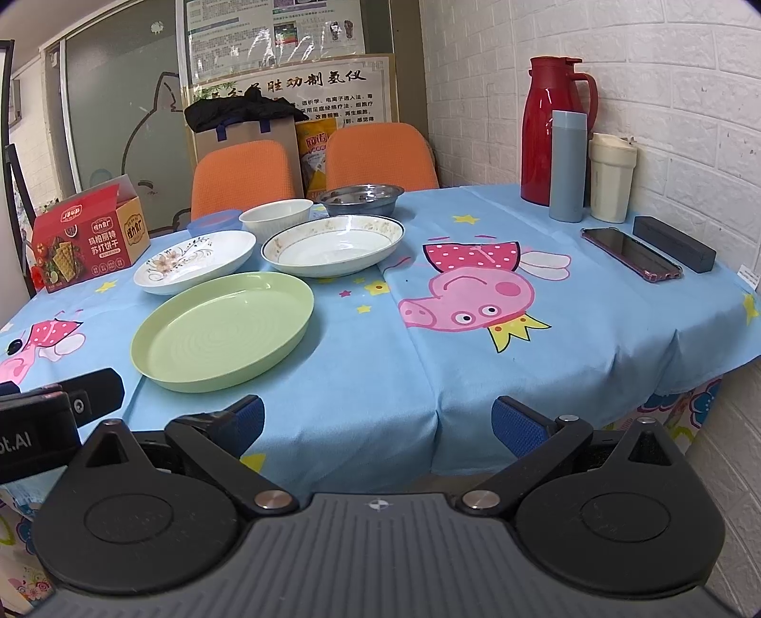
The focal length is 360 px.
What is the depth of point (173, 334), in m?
0.308
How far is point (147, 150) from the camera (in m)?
1.288
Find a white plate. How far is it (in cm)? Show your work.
Pixel: (336, 245)
Edges: (263, 257), (403, 236)
Size in pixels = sqrt((403 - 263)^2 + (257 - 236)^2) = 142 px
True size: about 16.9 cm
Distance from the camera = focal length * true size / size in pixels = 360 * 16.9 / 142 = 42.8 cm
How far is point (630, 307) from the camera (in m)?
0.285
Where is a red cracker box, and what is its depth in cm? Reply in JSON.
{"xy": [93, 235], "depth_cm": 46.2}
